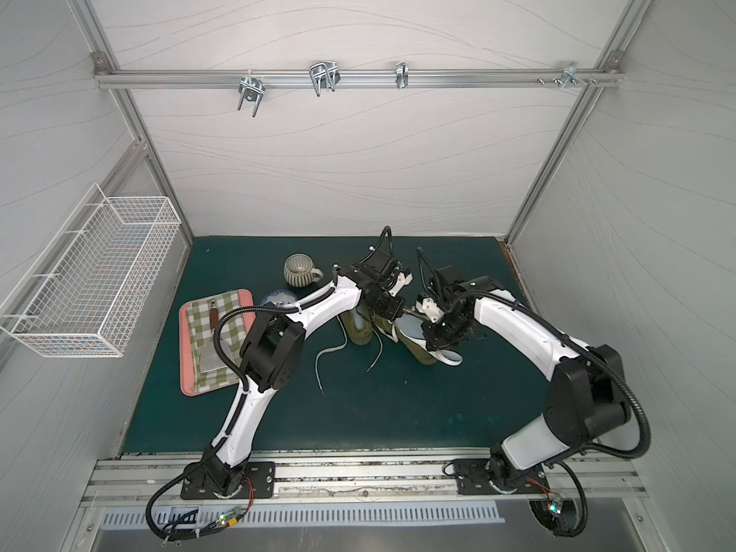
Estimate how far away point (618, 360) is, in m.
0.462
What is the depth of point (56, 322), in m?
0.631
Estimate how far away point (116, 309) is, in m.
0.597
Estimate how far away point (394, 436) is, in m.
0.829
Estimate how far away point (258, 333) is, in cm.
57.7
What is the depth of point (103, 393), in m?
0.795
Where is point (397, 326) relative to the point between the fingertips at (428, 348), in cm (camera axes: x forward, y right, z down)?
4.9, -7.3, -4.9
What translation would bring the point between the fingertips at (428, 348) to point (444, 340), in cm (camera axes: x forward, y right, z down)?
-9.6, 0.9, -4.2
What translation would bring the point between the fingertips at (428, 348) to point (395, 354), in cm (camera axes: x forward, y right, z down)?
7.5, -7.3, 3.3
